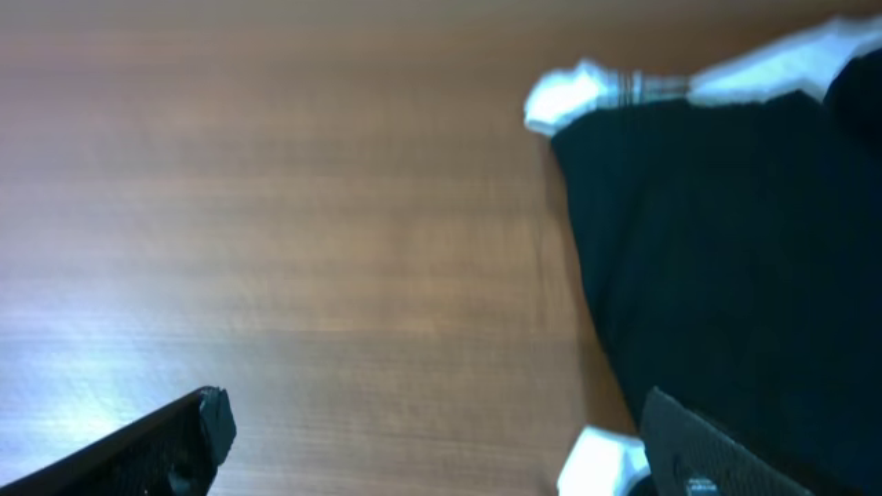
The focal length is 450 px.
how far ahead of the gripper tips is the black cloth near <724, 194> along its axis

Roughly 251 mm.

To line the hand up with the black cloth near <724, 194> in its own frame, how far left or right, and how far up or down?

It's 215 mm right and 33 mm down.

